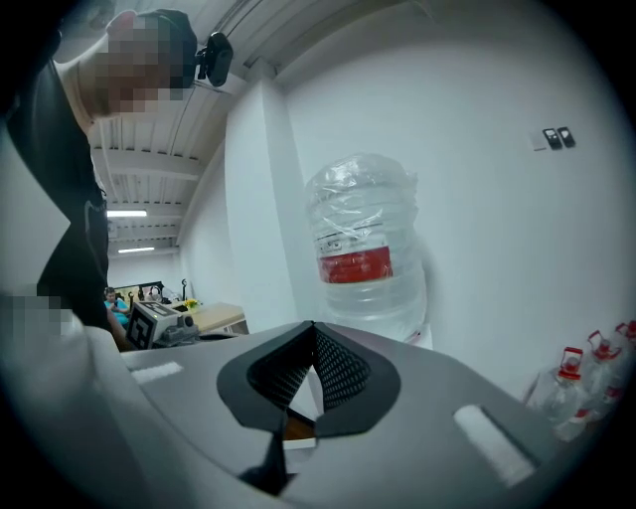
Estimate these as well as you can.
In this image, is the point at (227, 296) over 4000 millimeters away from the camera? No
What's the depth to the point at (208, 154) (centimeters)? 167.0 centimeters
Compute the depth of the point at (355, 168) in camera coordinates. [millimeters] 268 millimeters
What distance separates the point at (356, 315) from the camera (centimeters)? 28.9 centimeters
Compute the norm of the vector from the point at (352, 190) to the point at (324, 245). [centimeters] 12.5 centimeters
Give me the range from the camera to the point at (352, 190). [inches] 10.5 inches
